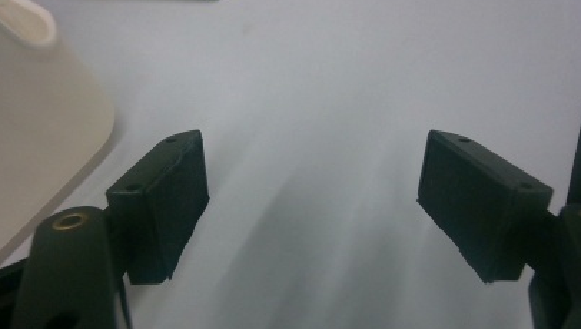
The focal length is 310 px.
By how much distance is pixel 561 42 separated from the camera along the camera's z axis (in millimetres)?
157

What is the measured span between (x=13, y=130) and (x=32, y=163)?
14 mm

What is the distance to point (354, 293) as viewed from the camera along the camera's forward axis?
11.0 cm

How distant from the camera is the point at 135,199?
0.070 m

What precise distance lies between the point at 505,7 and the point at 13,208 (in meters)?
0.252

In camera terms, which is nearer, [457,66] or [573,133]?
[573,133]

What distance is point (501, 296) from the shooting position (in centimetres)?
10.6

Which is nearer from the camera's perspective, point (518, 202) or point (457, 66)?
point (518, 202)

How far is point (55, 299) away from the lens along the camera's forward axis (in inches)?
2.00

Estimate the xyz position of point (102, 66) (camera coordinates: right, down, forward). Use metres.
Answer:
(-0.105, -0.055, 0.173)

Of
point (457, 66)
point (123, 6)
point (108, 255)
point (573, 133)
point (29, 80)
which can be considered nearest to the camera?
point (108, 255)

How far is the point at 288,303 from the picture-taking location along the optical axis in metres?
0.110

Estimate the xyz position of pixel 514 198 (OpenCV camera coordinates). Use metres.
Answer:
(0.051, 0.008, 0.069)

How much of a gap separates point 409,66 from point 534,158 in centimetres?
6.9

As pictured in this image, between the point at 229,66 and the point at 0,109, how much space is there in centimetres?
9.6

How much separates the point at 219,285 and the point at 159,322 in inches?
0.94

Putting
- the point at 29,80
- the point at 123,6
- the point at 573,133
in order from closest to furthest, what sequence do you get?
the point at 29,80 < the point at 573,133 < the point at 123,6

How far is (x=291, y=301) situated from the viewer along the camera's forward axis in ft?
0.361

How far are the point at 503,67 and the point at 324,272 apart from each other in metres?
0.134

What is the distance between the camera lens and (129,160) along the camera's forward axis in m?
0.143

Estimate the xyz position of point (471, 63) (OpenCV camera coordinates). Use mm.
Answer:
(92, -51, 155)

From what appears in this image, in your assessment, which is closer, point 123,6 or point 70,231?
point 70,231

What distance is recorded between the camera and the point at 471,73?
152 mm
